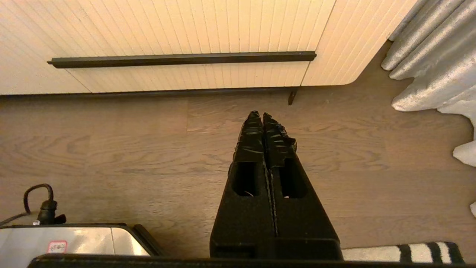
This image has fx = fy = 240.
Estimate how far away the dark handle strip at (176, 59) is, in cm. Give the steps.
Physical size ≈ 58.8 cm
Edge pixels: (48, 63), (315, 56)
Size in pixels = √((315 − 48)² + (63 − 56)²) = 267 px
Depth = focal length × physical size ÷ size in pixels = 240 × 58.8 ÷ 267 = 52.9 cm
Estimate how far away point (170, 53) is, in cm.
52.7
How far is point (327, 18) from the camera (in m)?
0.449
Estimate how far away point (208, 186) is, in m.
0.699
